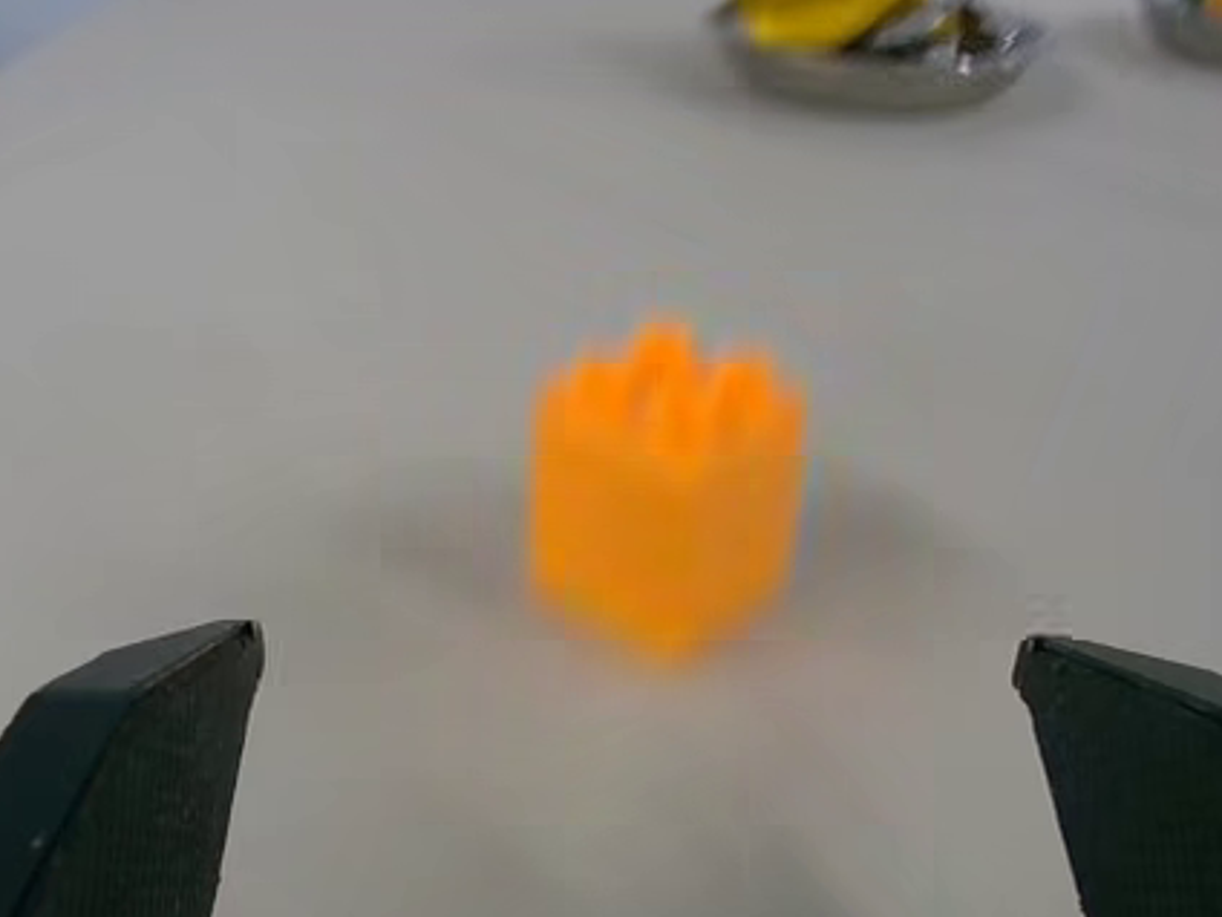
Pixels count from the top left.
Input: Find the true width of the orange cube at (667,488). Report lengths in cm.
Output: About 4.9 cm
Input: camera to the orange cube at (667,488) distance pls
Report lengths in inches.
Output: About 7.4 in
